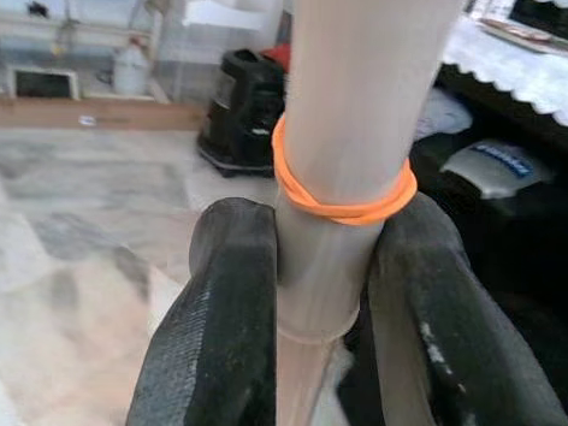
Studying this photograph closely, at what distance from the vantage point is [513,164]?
1137 mm

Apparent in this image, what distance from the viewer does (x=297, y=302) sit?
0.326 feet

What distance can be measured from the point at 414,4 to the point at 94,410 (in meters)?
1.05

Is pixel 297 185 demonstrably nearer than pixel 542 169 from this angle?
Yes

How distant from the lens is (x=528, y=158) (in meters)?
1.16

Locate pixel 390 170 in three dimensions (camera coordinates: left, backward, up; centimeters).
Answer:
(-1.7, -7.7, 0.7)

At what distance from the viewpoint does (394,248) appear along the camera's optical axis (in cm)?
8.1

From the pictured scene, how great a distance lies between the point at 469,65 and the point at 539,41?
0.522ft

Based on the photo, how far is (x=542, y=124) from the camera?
1055 millimetres

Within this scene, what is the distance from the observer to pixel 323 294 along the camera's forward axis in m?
0.10

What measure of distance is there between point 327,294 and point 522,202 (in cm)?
111.3

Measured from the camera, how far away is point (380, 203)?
7.8 cm

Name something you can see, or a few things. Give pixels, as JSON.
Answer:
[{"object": "orange rubber band", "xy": [344, 211]}]

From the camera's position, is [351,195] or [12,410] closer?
[351,195]

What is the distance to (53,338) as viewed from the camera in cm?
107.0

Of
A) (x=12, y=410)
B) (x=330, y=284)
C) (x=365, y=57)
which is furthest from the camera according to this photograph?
(x=12, y=410)

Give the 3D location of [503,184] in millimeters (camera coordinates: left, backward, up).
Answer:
(-488, -1085, 63)

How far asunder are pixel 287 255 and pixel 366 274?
0.059 ft
